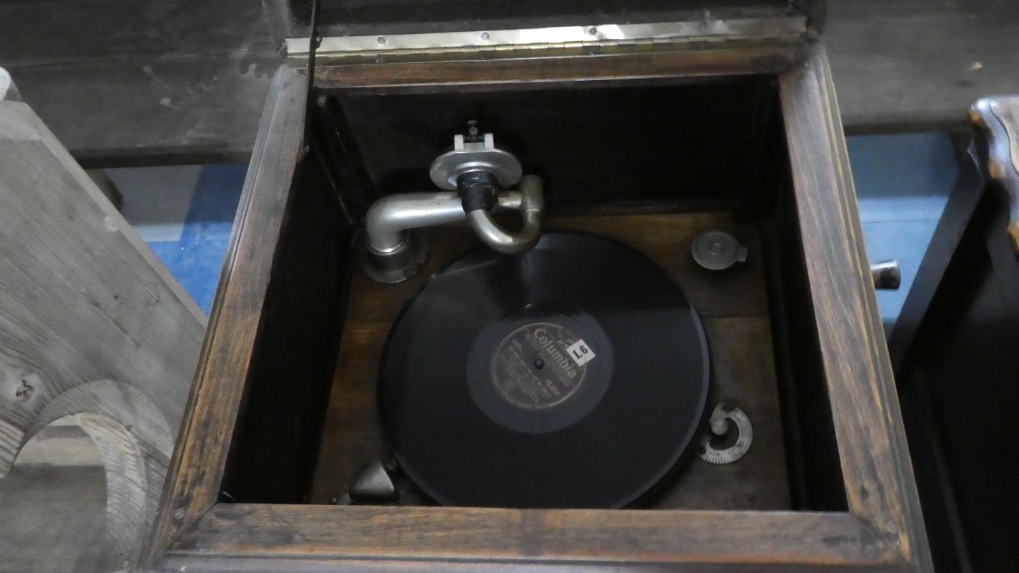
Please report the distance between the lens and the brass hinge at (543, 40). Answer in cm.
74.7 centimetres
Camera-wise, the black vinyl record at (543, 377) or the spot at (918, 25), which is closer?
the black vinyl record at (543, 377)
Looking at this photo, what's the depth of the spot at (707, 89) (cm)?
74.9 centimetres
what is distance of the spot at (153, 397) to the camera
Answer in cm.
85.7 centimetres
How far is the spot at (595, 214) from me, looking through this camera (cm)?
86.1 centimetres
